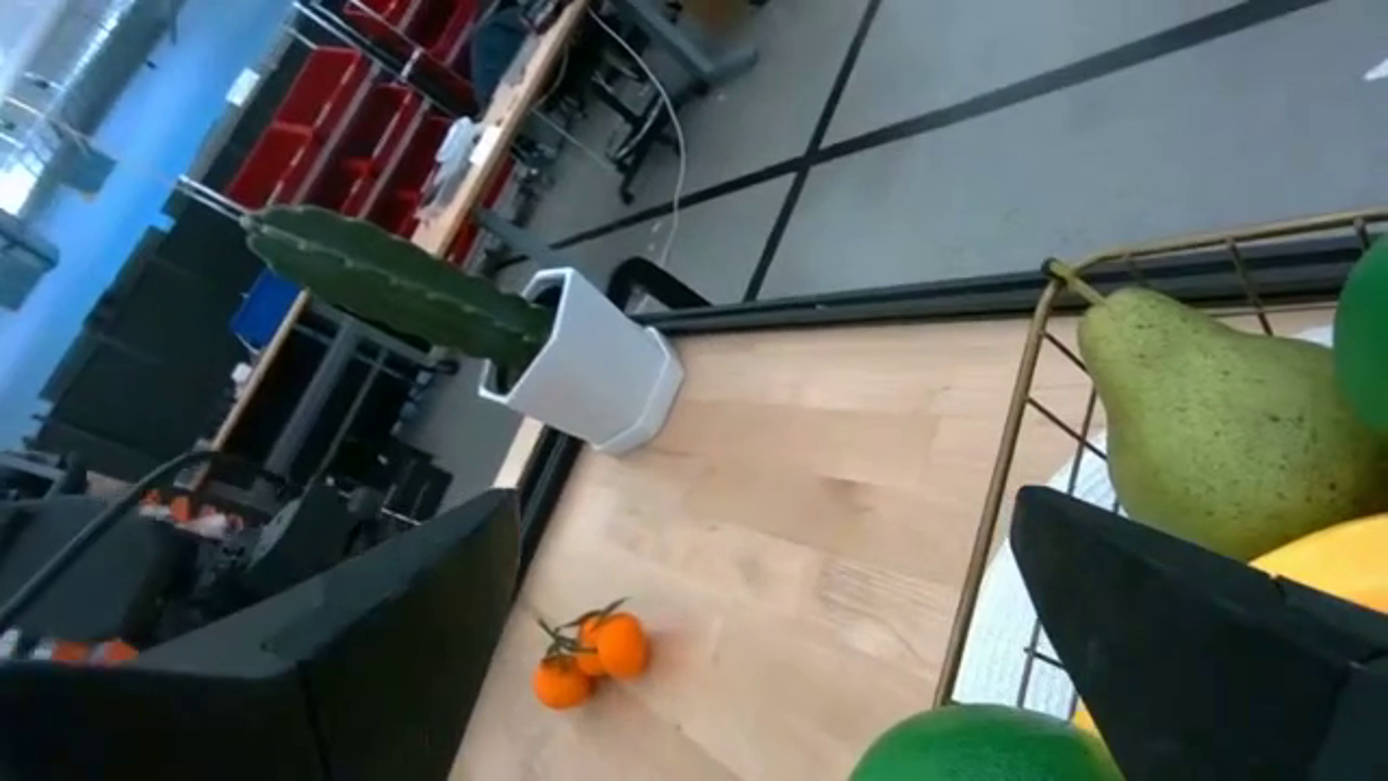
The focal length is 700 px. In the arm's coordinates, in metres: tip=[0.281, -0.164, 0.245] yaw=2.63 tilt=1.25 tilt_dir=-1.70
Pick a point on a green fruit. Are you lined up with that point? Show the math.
Green fruit: at (966, 740)
Going straight down, the gripper lands at: (1290, 775)
Gap right in the image ≈ -0.026 m
Gap up in the image ≈ -0.012 m (measured parallel to the ground, though from here the point appears above the landing spot)
Image right, in the arm's axes = (cos(yaw), sin(yaw)) = (cos(2.63), sin(2.63)) = (-0.872, 0.490)
Image up, in the arm's axes = (-sin(yaw), cos(yaw)) = (-0.490, -0.872)
Move = gap right × image right + gap up × image up = -0.026 × (-0.872, 0.490) + (-0.012) × (-0.490, -0.872) = (0.029, -0.002) m
Target = tip + move = (0.281, -0.164) + (0.029, -0.002) = (0.310, -0.166) m
Length of the move = √(0.029² + (-0.002)²) = 0.029 m
Lined up (within 0.02 m)? 0.029 ≥ 0.02, so no
